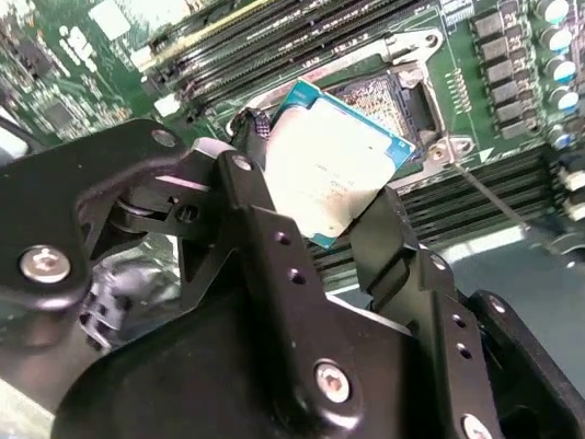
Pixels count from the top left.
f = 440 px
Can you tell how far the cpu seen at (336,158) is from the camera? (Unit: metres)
It's about 0.147 metres away.

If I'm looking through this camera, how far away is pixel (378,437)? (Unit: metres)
It's about 0.069 metres away.

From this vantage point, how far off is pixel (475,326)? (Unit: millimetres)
101 millimetres.

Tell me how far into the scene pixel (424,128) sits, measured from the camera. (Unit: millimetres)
That's 203 millimetres.

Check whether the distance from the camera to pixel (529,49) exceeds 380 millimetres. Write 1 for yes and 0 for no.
0

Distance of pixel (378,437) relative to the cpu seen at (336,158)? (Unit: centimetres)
Roughly 9.6 centimetres.

